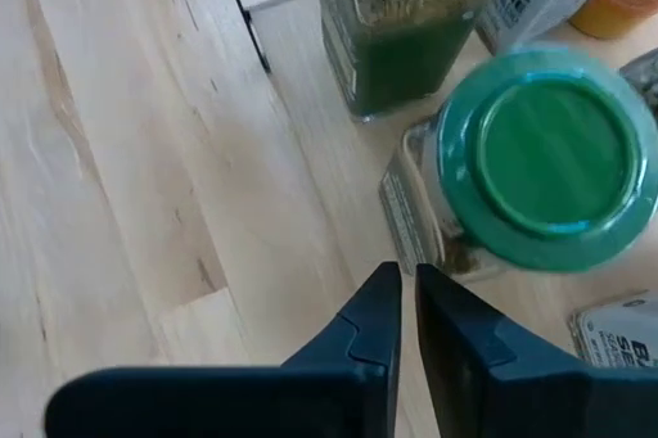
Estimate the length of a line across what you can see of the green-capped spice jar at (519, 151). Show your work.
Real span ≈ 4.0 cm
Edges: (512, 53), (528, 269)
Span in pixels = √((528 - 512)² + (269 - 53)²) = 217 px
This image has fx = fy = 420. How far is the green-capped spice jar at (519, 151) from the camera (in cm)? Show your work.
Distance from the camera = focal length · real span / span in pixels = 420 · 4.0 / 217 = 7.7 cm
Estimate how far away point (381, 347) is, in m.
0.063
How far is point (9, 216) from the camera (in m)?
0.214
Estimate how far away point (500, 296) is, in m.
0.180
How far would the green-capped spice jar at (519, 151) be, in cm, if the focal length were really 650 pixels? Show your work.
Distance from the camera = focal length · real span / span in pixels = 650 · 4.0 / 217 = 12.0 cm
